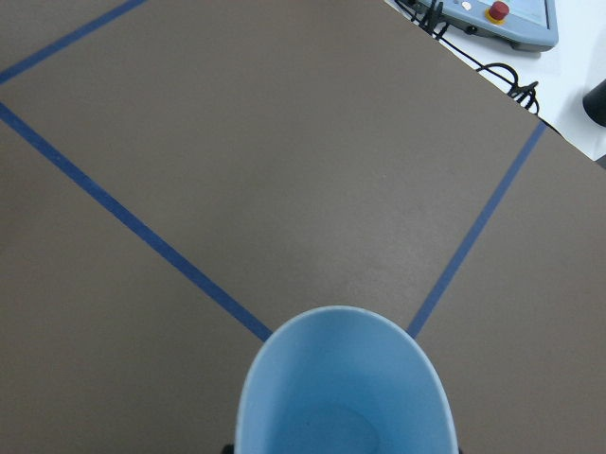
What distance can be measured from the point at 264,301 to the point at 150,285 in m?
0.085

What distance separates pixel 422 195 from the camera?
1.368 ft

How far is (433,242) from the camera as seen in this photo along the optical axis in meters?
0.398

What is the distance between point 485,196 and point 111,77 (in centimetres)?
36.8

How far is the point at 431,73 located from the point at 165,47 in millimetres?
286

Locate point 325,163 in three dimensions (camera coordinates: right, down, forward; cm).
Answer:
(2.0, -5.7, 40.3)

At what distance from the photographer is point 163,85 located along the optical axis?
39.2cm

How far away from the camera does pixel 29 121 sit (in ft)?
1.134

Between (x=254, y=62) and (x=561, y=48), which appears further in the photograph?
(x=561, y=48)

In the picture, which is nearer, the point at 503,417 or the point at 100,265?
the point at 100,265

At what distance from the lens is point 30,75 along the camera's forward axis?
36.2 centimetres

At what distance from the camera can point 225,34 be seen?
43.6 centimetres

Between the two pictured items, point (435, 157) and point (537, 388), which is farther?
point (435, 157)

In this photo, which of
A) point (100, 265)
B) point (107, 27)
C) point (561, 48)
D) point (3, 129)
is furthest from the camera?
point (561, 48)

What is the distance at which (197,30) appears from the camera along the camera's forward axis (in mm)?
428

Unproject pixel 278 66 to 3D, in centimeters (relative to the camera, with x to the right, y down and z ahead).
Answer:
(-2.4, -15.9, 43.7)

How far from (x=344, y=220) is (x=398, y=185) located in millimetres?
71

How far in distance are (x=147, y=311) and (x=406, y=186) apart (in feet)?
0.834

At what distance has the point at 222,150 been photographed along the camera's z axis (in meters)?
0.380

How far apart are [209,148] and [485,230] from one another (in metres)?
0.269

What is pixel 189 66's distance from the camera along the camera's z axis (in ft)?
1.340

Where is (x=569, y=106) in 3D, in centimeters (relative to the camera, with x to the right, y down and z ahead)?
(42.8, -19.2, 70.0)

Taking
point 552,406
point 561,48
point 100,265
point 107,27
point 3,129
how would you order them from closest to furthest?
point 100,265, point 3,129, point 552,406, point 107,27, point 561,48
